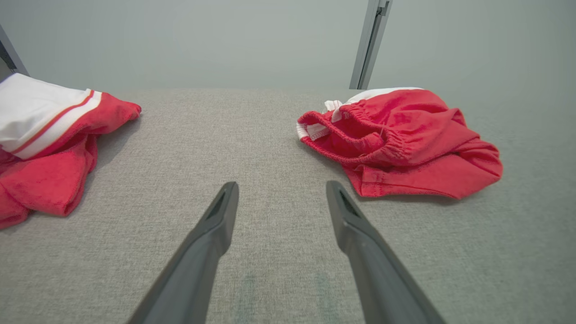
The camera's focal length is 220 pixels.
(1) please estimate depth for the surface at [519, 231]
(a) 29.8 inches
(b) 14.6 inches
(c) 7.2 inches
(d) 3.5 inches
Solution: (c)
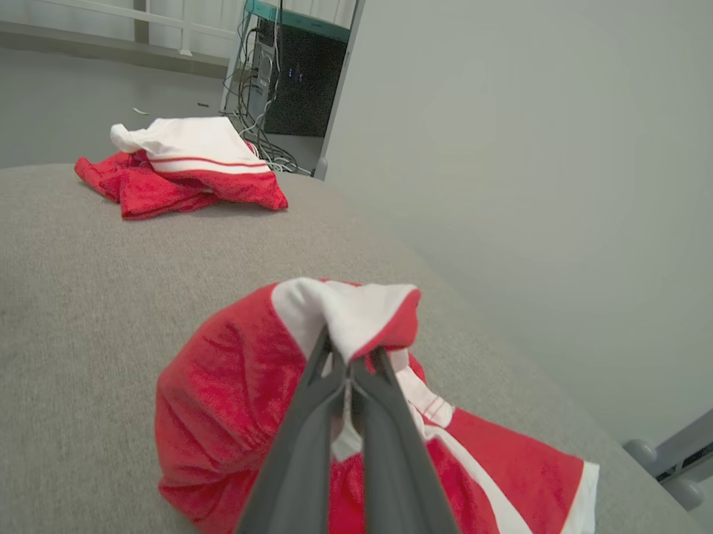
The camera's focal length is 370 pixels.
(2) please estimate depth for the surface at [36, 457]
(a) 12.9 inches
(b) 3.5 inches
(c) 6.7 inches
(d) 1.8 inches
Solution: (c)
